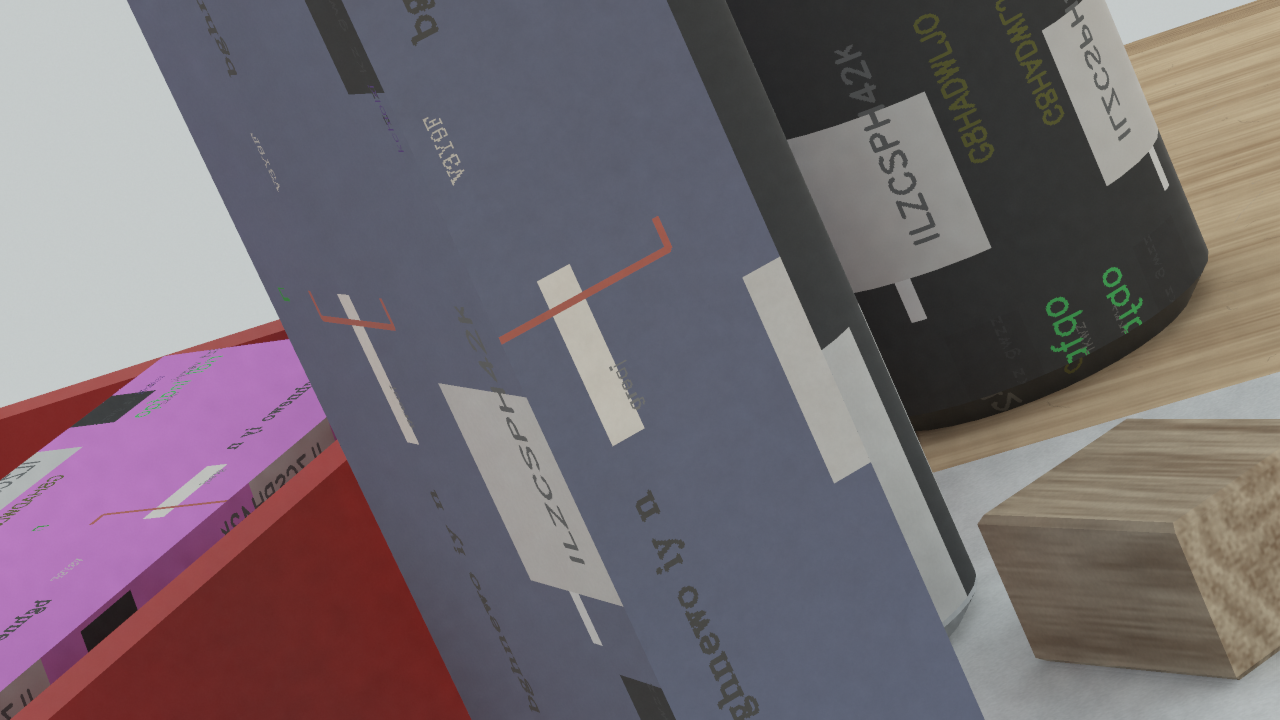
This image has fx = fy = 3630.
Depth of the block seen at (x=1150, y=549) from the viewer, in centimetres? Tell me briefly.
55.2 centimeters, roughly.

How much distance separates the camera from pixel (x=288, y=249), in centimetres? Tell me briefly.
51.5 centimeters.

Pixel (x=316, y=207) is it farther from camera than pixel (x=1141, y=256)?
no

